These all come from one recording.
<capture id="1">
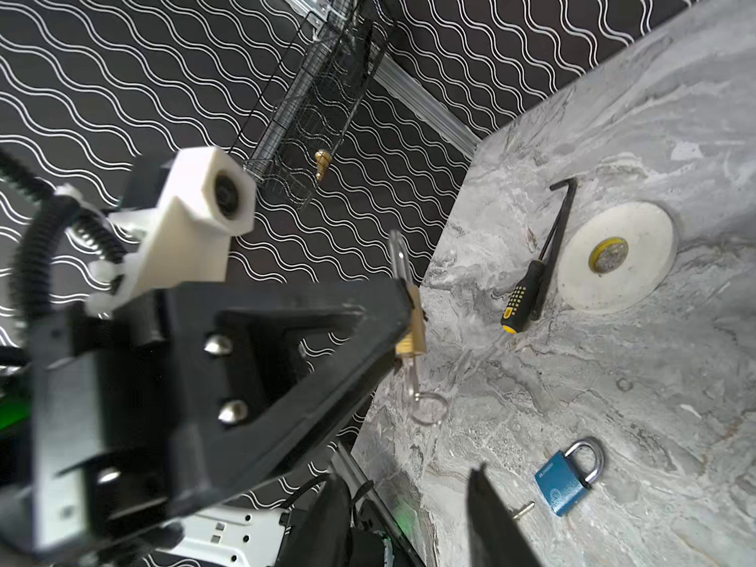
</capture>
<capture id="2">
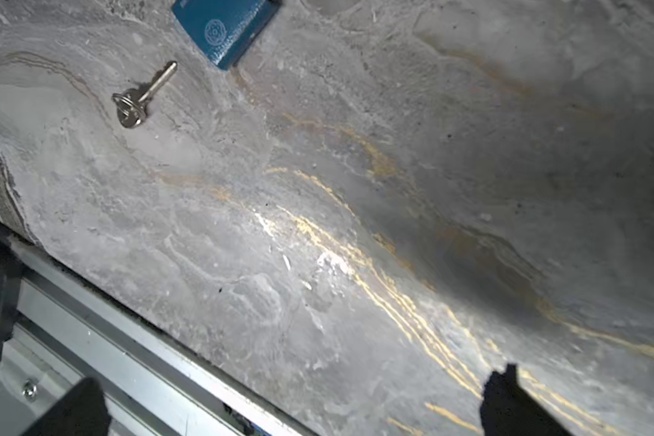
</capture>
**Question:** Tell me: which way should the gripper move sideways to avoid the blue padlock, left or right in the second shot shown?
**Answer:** right

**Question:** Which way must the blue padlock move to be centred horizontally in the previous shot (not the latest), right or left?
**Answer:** left

